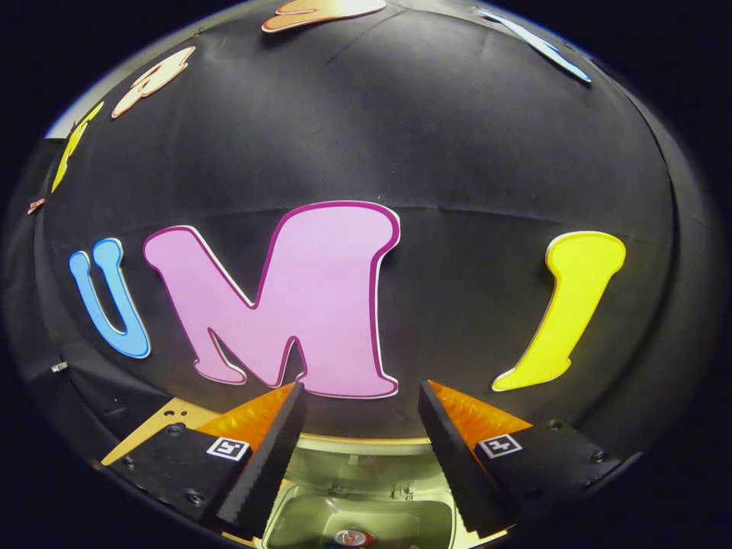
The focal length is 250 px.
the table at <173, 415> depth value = 50.2 cm
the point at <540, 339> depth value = 25.6 cm
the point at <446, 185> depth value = 20.1 cm
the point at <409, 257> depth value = 22.9 cm
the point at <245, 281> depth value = 25.2 cm
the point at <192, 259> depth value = 24.4 cm
